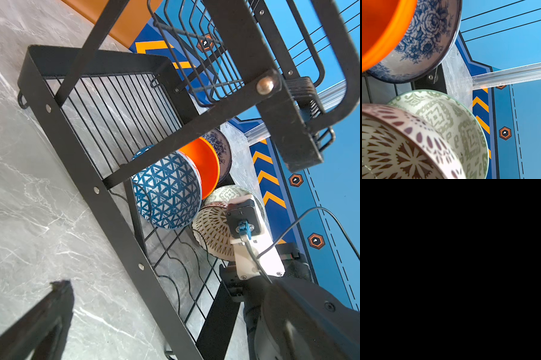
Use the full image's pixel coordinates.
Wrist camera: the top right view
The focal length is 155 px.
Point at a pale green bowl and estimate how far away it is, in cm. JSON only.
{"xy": [460, 125], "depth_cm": 17.5}
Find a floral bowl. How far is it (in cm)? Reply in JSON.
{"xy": [432, 17], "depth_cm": 16.8}
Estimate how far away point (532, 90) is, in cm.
59.8
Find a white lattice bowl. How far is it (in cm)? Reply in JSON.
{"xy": [374, 172], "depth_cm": 12.7}
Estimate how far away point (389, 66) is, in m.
0.156
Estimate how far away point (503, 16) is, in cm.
43.7
